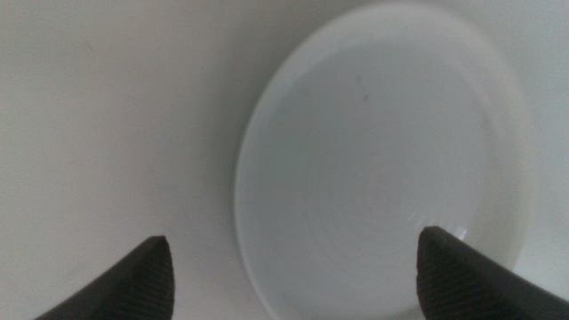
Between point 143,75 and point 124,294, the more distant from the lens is point 143,75.
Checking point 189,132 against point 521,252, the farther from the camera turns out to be point 521,252.
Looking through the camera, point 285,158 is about 20.6 cm away.
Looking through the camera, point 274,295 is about 20.4 cm away.
